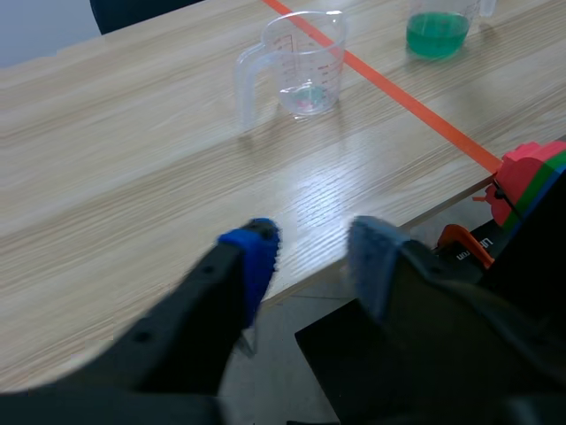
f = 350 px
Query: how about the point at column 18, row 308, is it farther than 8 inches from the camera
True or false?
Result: True
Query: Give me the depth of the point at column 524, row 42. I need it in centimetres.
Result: 45.3 centimetres
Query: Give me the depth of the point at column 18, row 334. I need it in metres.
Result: 0.287 metres
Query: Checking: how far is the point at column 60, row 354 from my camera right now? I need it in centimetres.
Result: 27.3 centimetres
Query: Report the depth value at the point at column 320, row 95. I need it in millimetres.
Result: 389 millimetres
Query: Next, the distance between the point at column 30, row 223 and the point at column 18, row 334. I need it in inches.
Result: 4.9 inches
